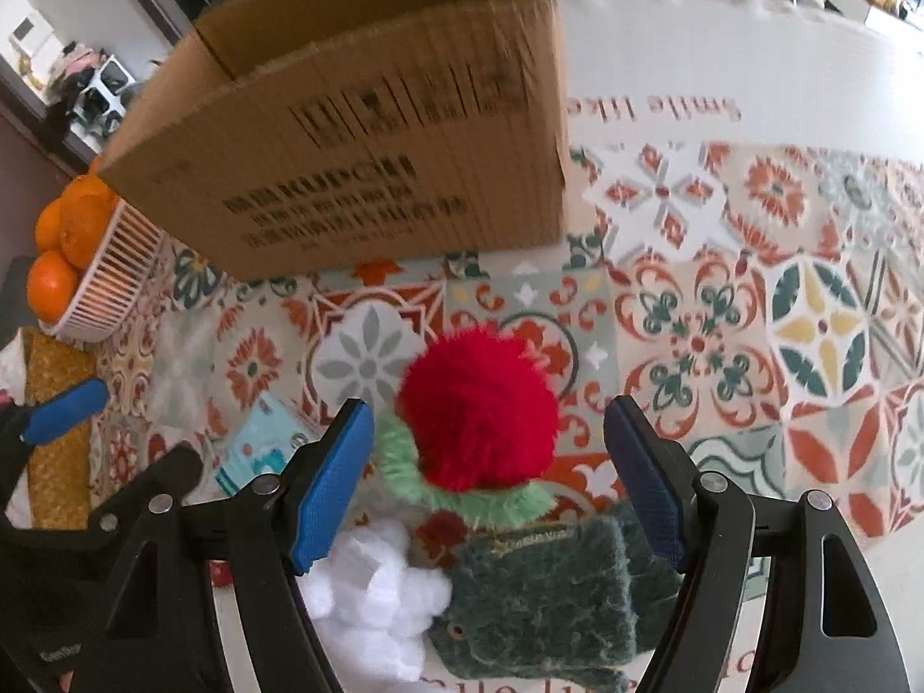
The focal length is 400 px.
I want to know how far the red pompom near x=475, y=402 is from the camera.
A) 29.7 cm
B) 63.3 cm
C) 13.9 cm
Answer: C
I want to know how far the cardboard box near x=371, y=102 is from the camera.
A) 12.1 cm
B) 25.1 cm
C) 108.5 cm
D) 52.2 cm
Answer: A
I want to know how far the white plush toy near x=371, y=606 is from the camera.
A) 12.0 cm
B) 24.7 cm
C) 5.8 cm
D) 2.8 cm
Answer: A
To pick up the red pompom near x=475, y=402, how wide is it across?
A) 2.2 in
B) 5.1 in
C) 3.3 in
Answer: A
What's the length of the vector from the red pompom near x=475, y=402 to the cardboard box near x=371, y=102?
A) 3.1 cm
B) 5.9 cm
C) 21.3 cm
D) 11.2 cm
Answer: D
